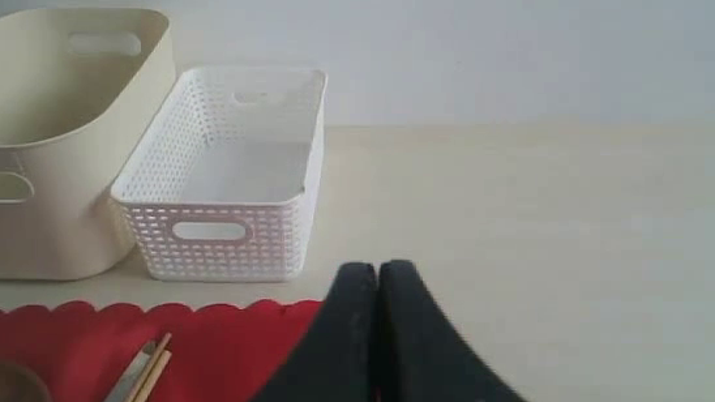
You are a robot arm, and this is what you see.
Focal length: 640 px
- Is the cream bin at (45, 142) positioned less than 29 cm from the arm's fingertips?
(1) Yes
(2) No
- 2
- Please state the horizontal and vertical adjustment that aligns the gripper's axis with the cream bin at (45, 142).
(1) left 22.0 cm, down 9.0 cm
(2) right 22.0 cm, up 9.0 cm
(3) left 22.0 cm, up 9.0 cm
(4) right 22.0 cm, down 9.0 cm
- 1
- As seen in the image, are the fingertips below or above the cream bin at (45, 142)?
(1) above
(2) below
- 2
